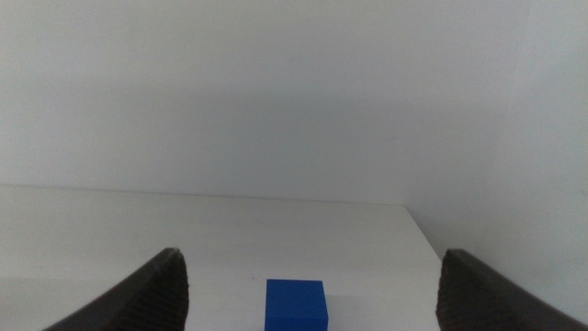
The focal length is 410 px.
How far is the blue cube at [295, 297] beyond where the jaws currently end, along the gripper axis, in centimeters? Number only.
18.9
